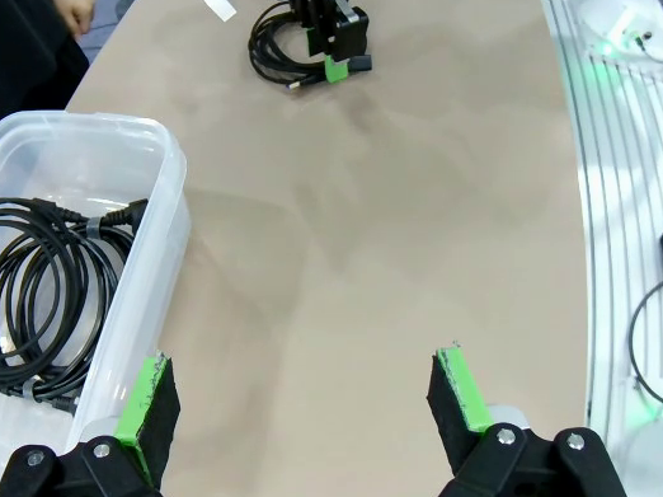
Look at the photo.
Q: Depth estimate for the surface at (546, 488), please. Measure in m.
A: 0.090 meters
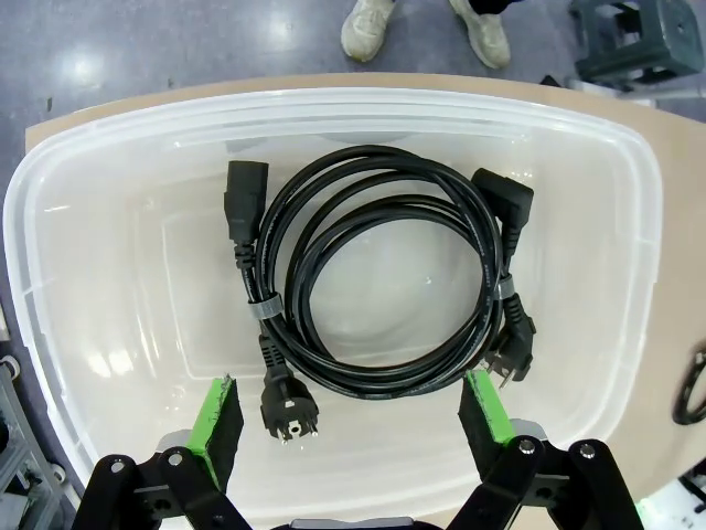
Q: Depth estimate for the surface at (154, 231), please. Measure in m.
A: 0.234 meters
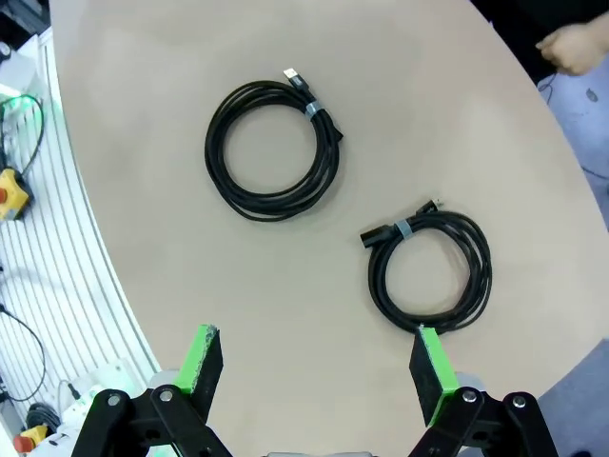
Q: Depth estimate for the surface at (461, 398), please. Measure in m.
A: 0.086 meters
